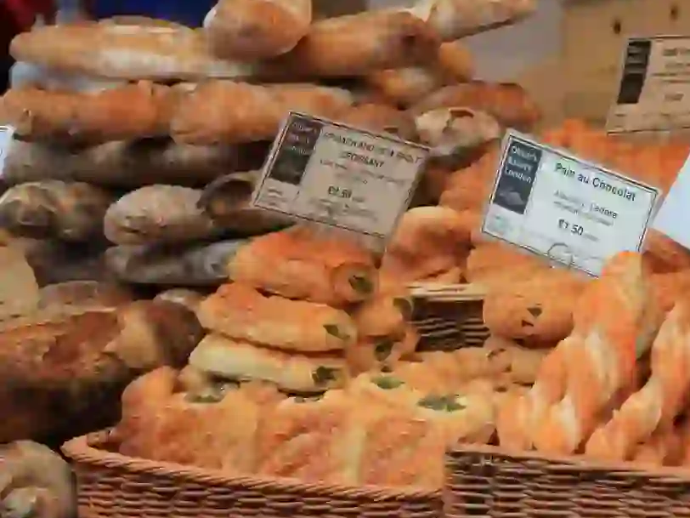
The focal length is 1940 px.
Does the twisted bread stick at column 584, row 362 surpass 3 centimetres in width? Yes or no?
yes
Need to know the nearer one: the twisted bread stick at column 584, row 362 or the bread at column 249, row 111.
the twisted bread stick
